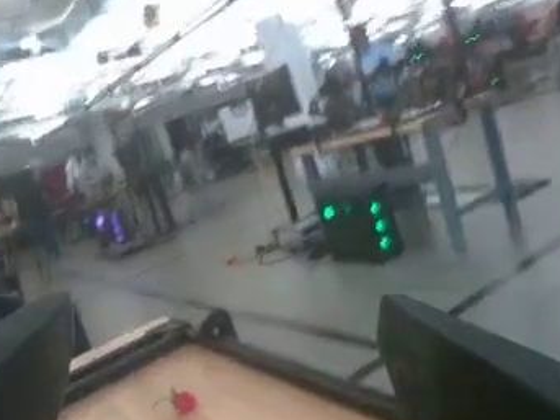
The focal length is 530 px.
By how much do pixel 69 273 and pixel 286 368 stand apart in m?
4.25

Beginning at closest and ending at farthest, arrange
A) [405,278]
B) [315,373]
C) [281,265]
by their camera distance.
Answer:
[315,373] < [405,278] < [281,265]

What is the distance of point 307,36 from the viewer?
4011 mm

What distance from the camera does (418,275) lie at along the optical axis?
3163 millimetres

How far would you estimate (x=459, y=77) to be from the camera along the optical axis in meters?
3.58

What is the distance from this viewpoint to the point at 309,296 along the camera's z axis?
3278 millimetres

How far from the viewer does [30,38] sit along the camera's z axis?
13.908ft

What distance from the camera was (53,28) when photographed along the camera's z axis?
4.30 meters

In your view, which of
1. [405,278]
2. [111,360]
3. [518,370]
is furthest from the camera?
[405,278]

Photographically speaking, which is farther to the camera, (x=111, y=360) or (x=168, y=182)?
(x=168, y=182)

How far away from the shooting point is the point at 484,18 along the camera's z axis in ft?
11.81

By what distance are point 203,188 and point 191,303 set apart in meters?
1.07

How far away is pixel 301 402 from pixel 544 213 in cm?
330.2

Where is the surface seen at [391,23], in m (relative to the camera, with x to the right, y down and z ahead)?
(0.721, -1.251, 3.781)

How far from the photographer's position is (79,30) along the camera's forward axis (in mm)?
4362

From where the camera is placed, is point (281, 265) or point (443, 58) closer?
point (443, 58)

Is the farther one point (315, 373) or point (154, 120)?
point (154, 120)

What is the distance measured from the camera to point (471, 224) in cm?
363.5

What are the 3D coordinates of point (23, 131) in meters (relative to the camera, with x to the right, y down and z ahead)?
(-2.199, -0.682, 4.244)

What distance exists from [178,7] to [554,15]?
8.535 ft

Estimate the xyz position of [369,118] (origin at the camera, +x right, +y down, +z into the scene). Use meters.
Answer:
(0.592, -0.626, 3.824)

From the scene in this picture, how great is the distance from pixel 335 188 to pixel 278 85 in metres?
1.01

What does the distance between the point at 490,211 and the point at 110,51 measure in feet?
10.54
